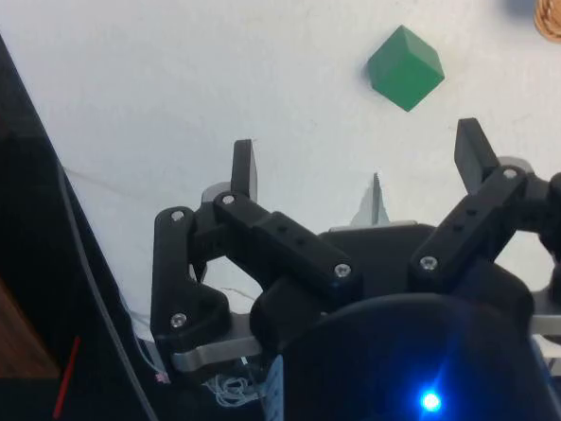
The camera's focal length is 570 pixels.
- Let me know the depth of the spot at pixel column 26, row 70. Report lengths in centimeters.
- 61.4 cm or so.
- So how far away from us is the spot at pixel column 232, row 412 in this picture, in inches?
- 43.4 in or so.
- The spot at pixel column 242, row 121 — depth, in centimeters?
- About 65.1 cm.
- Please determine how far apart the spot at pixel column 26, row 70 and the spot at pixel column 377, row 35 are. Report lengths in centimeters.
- Around 36.6 cm, point to point.
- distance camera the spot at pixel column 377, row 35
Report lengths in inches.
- I'd say 22.5 in.
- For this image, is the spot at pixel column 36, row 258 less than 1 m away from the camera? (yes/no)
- No
